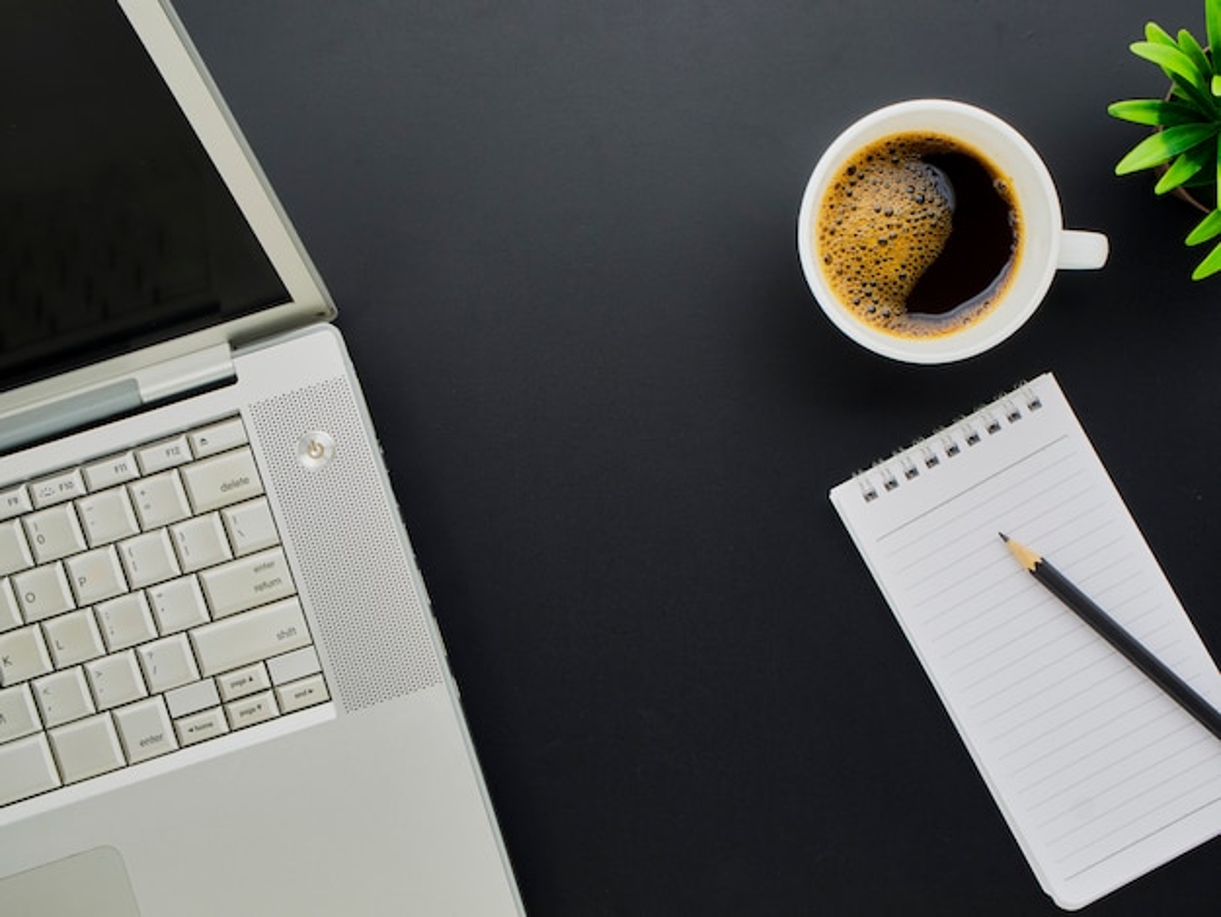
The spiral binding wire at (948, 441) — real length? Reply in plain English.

It measures roughly 64 millimetres.

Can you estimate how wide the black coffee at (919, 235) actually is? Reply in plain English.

It measures about 63 millimetres.

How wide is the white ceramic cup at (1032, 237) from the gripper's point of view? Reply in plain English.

Approximately 77 millimetres.

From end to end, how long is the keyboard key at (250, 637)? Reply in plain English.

Roughly 34 millimetres.

